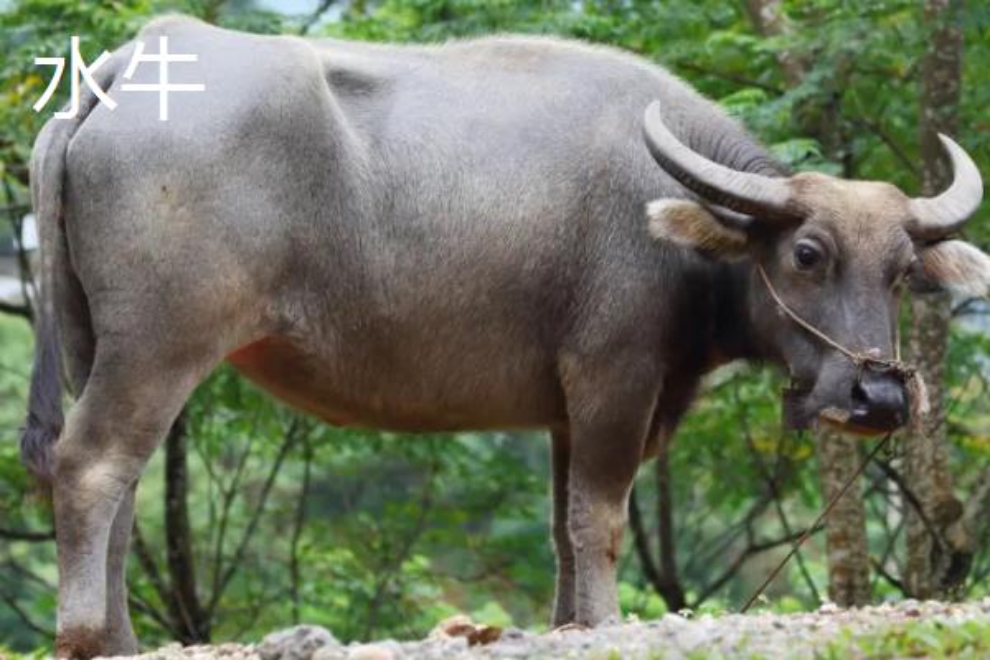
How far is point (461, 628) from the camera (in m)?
14.507
